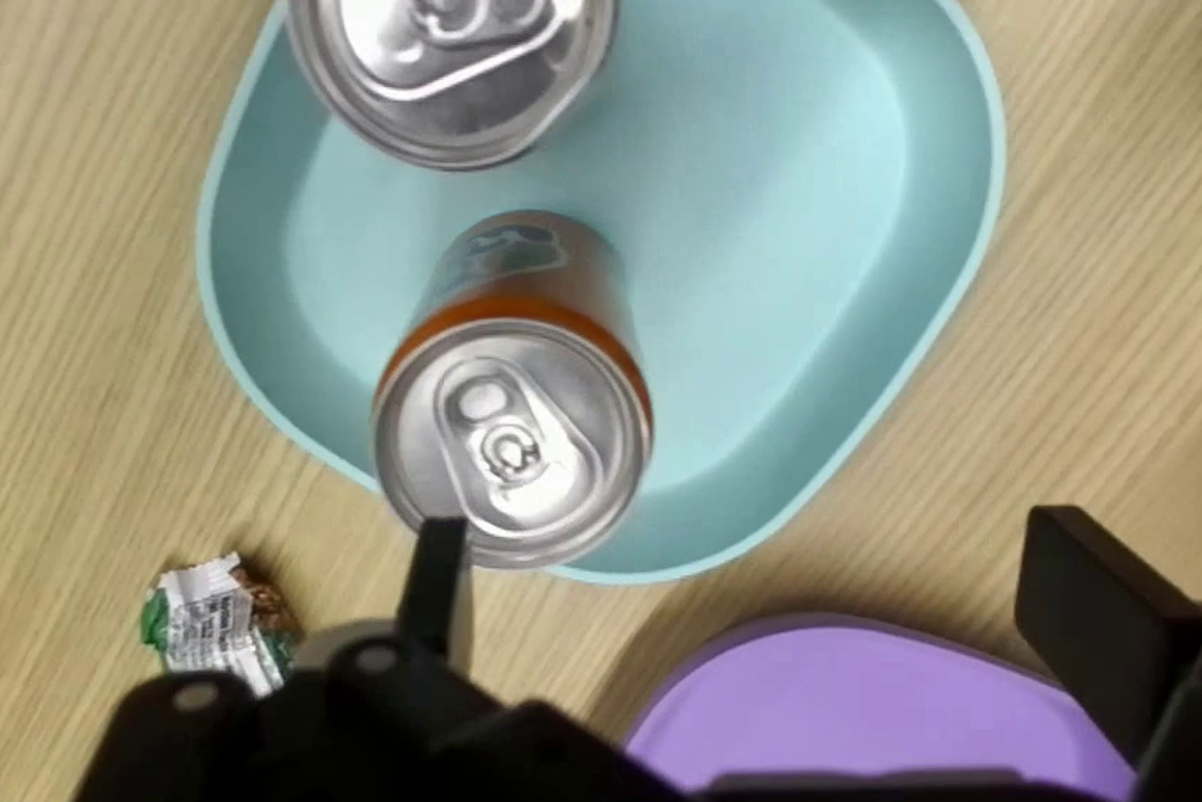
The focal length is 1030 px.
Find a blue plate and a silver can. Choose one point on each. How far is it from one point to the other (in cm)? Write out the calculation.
Blue plate: at (783, 182), depth ≈ 29.2 cm
Silver can: at (454, 48), depth ≈ 17.3 cm
Difference in the image plane ≈ 8.3 cm
Depth difference = 29.2 - 17.3 = 11.9 cm
Distance = √(difference in the image plane² + depth difference²) = √(8.3² + 11.9²) = 14.5 cm
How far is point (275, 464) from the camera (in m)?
0.326
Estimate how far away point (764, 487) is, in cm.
31.2
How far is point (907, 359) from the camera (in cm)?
28.1
